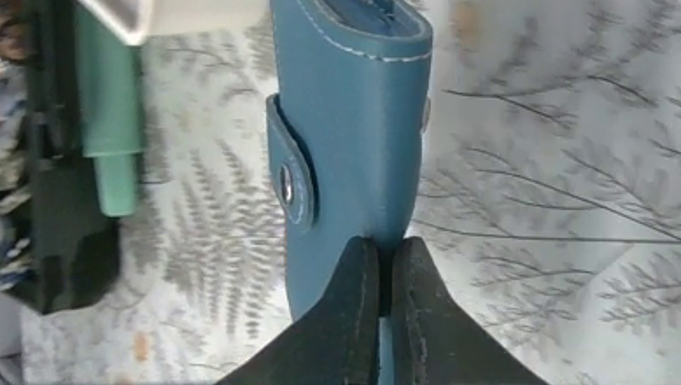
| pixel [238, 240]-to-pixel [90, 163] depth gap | 101 millimeters |
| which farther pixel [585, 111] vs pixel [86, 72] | Pixel [86, 72] |
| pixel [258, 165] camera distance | 354 millimeters |
